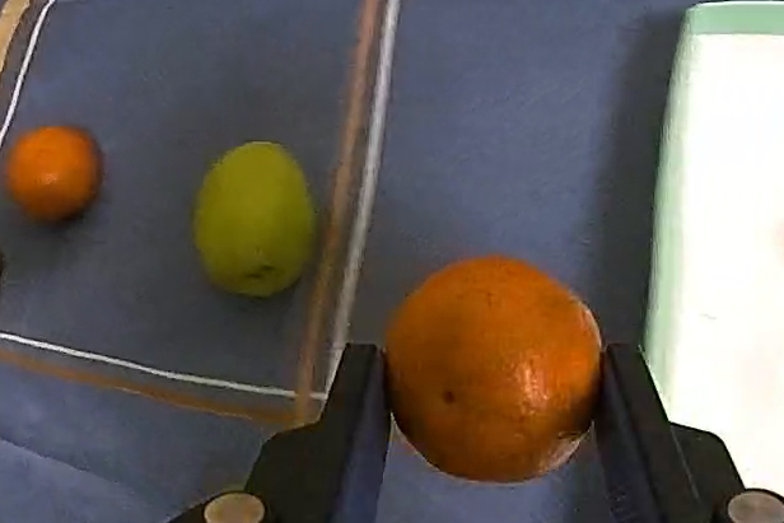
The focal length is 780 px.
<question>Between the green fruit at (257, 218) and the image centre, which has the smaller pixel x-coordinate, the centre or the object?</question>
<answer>the object</answer>
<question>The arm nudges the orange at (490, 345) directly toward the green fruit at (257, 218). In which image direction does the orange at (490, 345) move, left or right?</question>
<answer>left</answer>
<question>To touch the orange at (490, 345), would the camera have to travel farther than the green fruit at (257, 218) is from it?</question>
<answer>no</answer>
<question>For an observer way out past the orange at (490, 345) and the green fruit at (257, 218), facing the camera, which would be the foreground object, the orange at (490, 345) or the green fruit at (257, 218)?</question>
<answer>the green fruit</answer>
